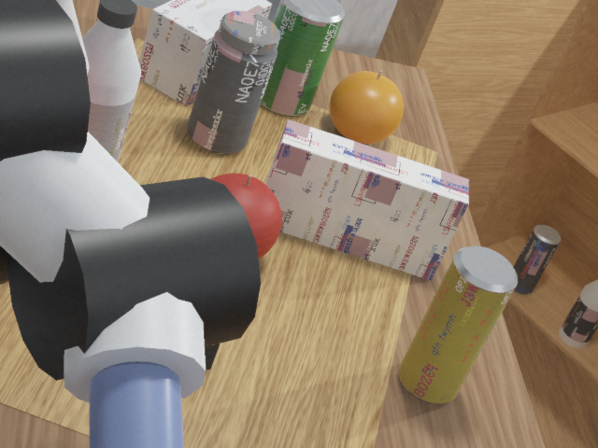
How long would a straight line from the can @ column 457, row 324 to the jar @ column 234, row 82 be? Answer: 33.5 centimetres
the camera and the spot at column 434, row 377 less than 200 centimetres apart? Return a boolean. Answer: true
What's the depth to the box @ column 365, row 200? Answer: 110.5 centimetres
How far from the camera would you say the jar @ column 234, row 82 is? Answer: 115.0 centimetres
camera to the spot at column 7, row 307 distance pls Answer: 95.7 centimetres
